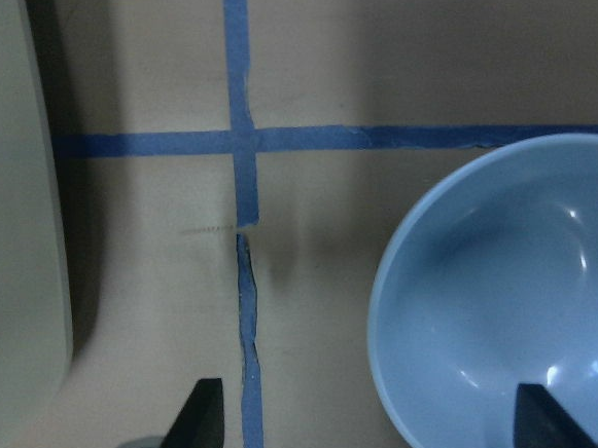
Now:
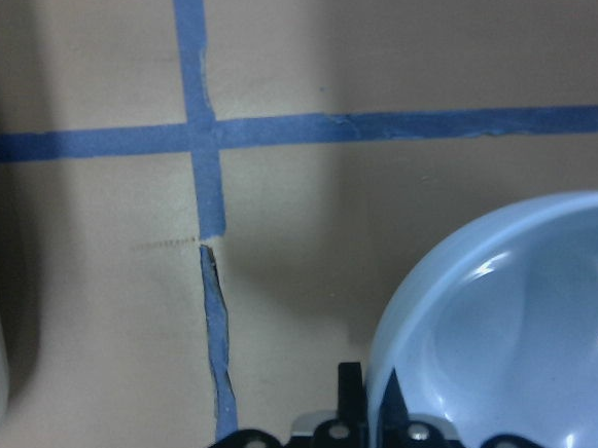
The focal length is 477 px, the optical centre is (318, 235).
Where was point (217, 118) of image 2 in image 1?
[255, 127]
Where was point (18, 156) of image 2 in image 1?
[92, 154]
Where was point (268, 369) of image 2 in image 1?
[288, 341]
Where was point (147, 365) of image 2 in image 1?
[187, 334]
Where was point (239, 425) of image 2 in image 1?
[262, 392]
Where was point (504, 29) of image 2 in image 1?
[493, 60]
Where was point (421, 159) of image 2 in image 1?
[423, 165]
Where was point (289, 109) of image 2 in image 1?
[315, 121]
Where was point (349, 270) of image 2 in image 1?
[360, 257]
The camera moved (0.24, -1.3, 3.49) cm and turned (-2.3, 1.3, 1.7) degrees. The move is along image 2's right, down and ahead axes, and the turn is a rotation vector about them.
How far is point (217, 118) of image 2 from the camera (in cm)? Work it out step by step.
Match in image 1: (255, 127)
Lens distortion: small
Without the rotation = (255, 127) rotated by (2.3, -1.3, -1.7) degrees = (240, 108)
Shift in x = 240 - 217 = 23 px
Pixels from centre = 240 - 318 = -78 px
Depth = (focal length · move right - pixels from centre · move ahead) / shift = (477 · 0.24 - (-78) · 3.49) / 23 = (114.48 - (-272.22)) / 23 = 386.7 / 23 = 16.8 cm
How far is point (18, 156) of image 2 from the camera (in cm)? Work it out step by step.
Match in image 1: (92, 154)
Lens distortion: small
Without the rotation = (92, 154) rotated by (2.3, -1.3, -1.7) degrees = (74, 140)
Shift in x = 74 - 18 = 56 px
Pixels from centre = 74 - 318 = -244 px
Depth = (focal length · move right - pixels from centre · move ahead) / shift = (477 · 0.24 - (-244) · 3.49) / 56 = (114.48 - (-851.56)) / 56 = 966.04 / 56 = 17.3 cm
